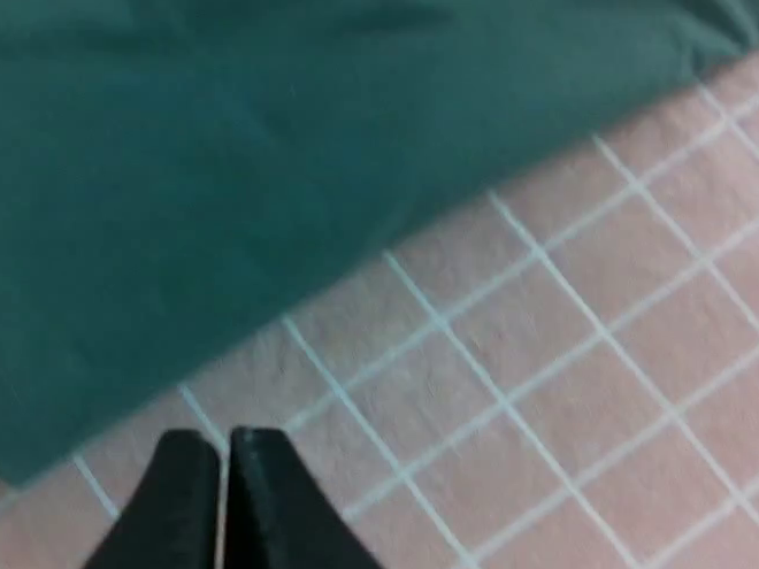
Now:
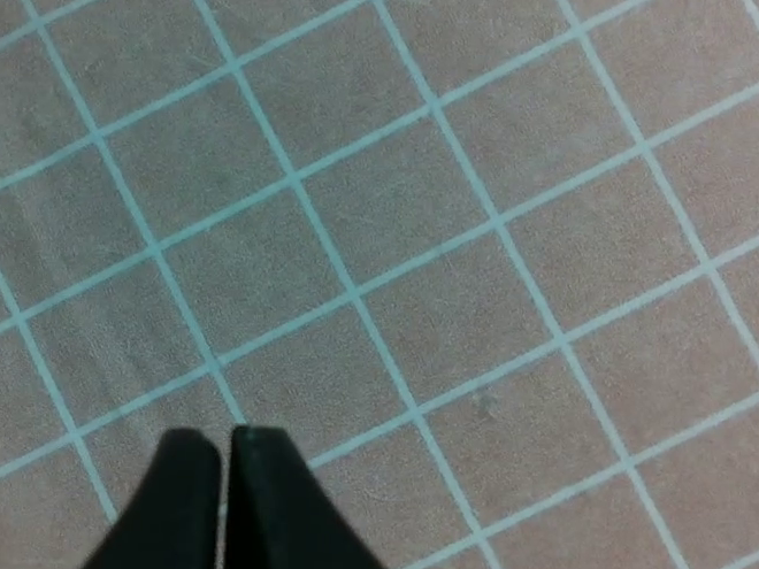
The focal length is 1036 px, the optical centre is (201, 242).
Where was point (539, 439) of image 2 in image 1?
out of view
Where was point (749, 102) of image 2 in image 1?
out of view
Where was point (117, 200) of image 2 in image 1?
out of view
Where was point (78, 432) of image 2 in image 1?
out of view
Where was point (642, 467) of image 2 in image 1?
out of view
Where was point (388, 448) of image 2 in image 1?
out of view
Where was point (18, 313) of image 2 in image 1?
out of view
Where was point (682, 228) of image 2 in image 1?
out of view
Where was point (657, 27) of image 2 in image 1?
out of view
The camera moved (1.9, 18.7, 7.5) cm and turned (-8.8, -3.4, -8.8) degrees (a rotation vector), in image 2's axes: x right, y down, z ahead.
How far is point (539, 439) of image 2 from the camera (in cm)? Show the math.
In image 1: out of view, so can't triangulate
Depth ≈ 30.6 cm
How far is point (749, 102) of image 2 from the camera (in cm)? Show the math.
In image 1: out of view, so can't triangulate
Depth ≈ 30.7 cm
